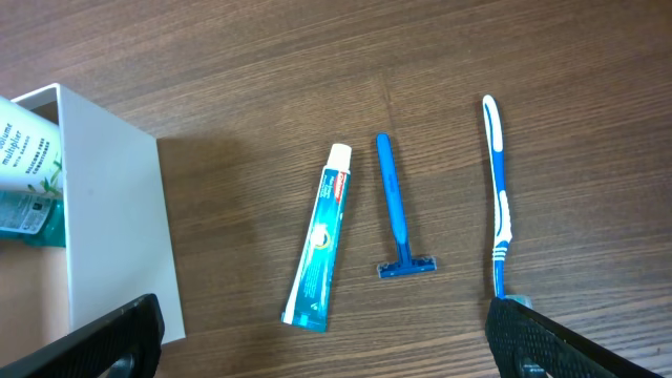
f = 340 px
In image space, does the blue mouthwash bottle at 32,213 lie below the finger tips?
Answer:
No.
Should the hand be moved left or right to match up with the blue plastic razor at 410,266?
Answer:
Right!
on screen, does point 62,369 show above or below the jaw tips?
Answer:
In the image, point 62,369 is below the jaw tips.
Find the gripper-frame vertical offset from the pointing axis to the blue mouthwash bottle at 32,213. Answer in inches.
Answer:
The gripper should go 2.3 inches down.
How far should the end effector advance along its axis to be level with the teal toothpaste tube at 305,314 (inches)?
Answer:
Approximately 4.8 inches.
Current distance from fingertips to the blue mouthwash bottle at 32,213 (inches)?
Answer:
Something like 11.6 inches.
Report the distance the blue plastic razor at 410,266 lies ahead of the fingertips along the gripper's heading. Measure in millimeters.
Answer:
Still 130 millimeters.
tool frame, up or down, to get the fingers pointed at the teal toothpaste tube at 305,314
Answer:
Go down.
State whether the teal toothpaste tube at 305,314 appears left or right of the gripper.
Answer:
Left, I think.
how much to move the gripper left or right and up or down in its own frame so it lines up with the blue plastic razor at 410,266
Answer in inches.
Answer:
Go 2.2 inches right and 3.3 inches down.
